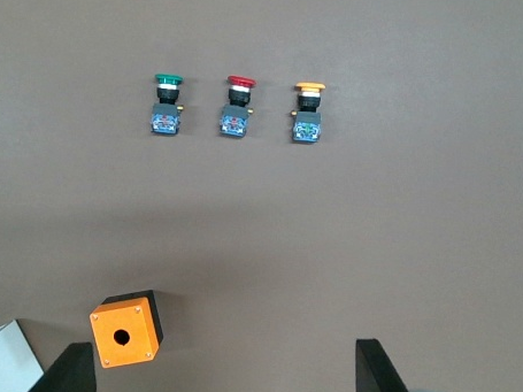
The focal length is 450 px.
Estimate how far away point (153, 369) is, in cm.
66.4
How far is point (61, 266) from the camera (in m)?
0.65
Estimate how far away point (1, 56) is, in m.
0.62
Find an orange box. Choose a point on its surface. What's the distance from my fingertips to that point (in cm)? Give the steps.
Where the fingertips would meet: pixel (225, 348), depth ~ 16.4 cm
Orange box: pixel (127, 328), depth ~ 59.0 cm
Ahead = object depth - fingertip depth = 59.0 - 16.4 = 42.6 cm
Right of the fingertips ~ -15.9 cm
Down from the fingertips ~ 12.8 cm
Straight-line distance = sqrt(ahead**2 + right**2 + down**2) = sqrt(42.6**2 + (-15.9)**2 + 12.8**2) = 47.2 cm
